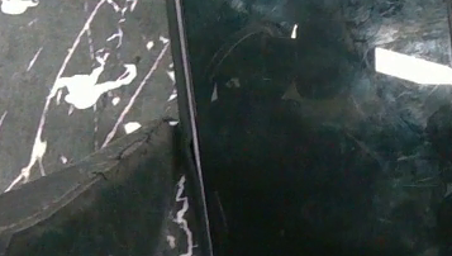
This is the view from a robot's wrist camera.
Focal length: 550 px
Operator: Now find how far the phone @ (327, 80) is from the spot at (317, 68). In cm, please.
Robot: 0.4
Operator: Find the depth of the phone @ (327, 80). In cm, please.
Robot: 13.6
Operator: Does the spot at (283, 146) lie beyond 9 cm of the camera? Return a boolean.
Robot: true
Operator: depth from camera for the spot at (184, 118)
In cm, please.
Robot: 14.5
